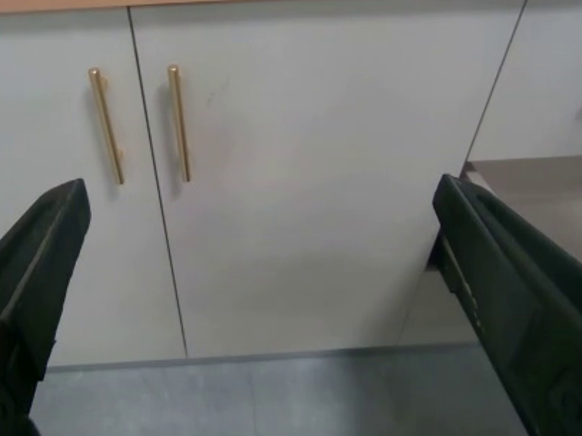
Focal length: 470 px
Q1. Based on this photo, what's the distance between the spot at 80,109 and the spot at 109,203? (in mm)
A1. 142 mm

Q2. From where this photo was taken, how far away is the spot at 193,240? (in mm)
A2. 667 mm

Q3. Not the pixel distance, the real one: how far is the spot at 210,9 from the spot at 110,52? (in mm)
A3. 111 mm

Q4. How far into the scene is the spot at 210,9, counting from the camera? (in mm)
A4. 447 mm

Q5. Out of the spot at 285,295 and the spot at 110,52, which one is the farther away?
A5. the spot at 285,295

